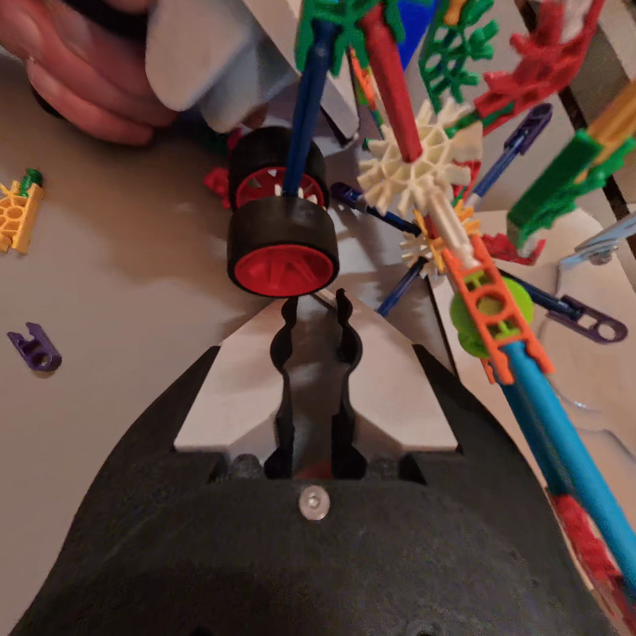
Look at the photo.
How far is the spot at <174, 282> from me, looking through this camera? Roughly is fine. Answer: Approx. 15 cm
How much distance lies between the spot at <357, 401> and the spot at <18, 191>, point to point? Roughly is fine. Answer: Approx. 20 cm
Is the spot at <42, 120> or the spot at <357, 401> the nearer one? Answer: The spot at <357, 401>
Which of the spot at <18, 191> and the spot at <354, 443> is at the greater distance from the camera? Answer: The spot at <18, 191>
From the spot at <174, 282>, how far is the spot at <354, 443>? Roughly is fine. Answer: Approx. 12 cm
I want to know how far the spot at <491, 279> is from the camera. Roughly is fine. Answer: Approx. 7 cm
